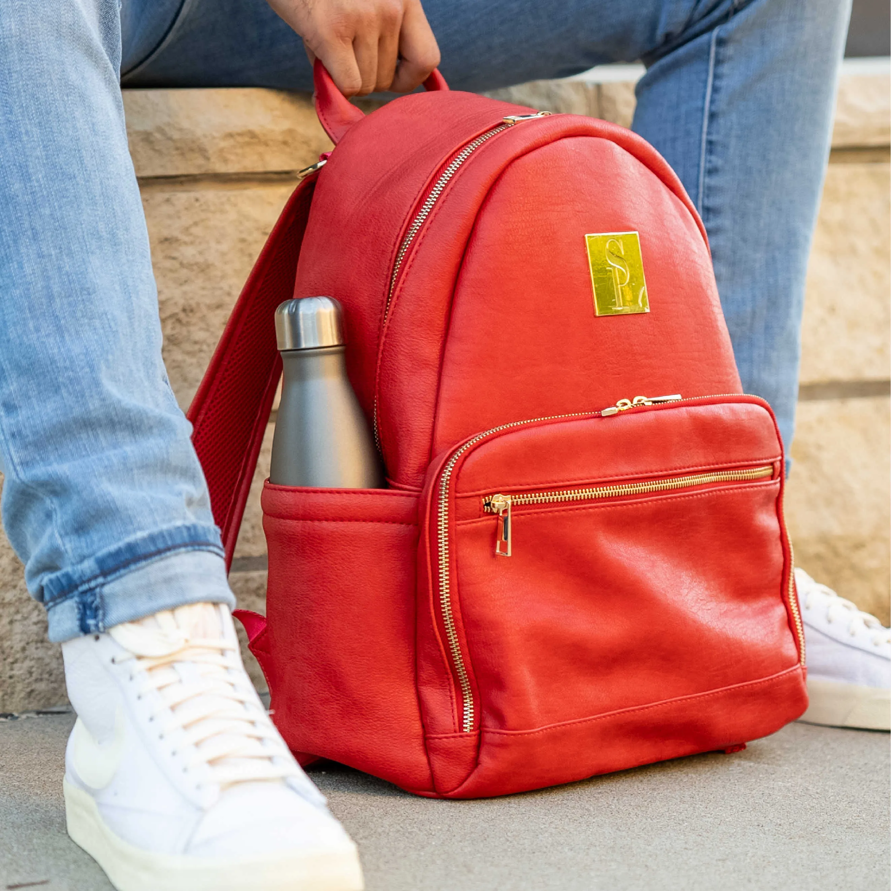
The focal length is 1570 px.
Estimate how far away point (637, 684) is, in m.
1.002
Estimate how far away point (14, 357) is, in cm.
82.8
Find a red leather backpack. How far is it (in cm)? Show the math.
Location: (510, 462)
Opposite edges: (436, 77), (574, 778)
Size in pixels = √((574 − 436)² + (778 − 77)²) = 714 px
Actual size ≈ 45.2 cm
Depth = focal length × actual size / size in pixels = 1570 × 45.2 / 714 = 99.4 cm
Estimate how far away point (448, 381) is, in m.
0.972
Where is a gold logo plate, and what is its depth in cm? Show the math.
Location: (617, 272)
Opposite edges: (608, 232), (625, 315)
Size in pixels = √((625 − 608)² + (315 − 232)²) = 85 px
Actual size ≈ 5.4 cm
Depth = focal length × actual size / size in pixels = 1570 × 5.4 / 85 = 99.7 cm
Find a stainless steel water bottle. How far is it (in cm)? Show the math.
Location: (319, 403)
Opposite edges: (303, 298), (331, 487)
Size in pixels = √((331 − 303)² + (487 − 298)²) = 191 px
Actual size ≈ 12.2 cm
Depth = focal length × actual size / size in pixels = 1570 × 12.2 / 191 = 100.3 cm
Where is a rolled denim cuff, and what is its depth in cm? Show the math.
Location: (138, 581)
Opposite edges: (47, 611), (222, 554)
Size in pixels = √((222 − 47)² + (611 − 554)²) = 184 px
Actual size ≈ 9.6 cm
Depth = focal length × actual size / size in pixels = 1570 × 9.6 / 184 = 81.9 cm
